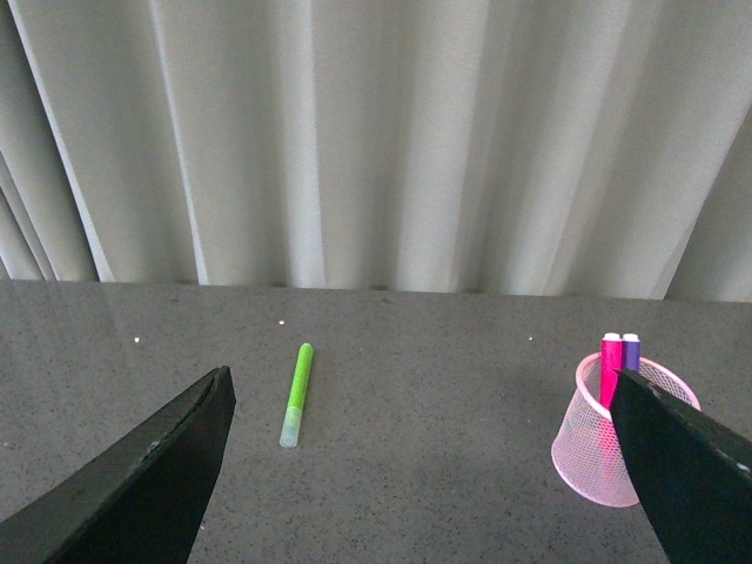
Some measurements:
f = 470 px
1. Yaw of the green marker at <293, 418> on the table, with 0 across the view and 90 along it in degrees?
89°
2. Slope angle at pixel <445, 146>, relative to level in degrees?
88°
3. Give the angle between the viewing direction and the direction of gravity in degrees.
59°
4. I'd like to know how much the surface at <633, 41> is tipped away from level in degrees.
87°
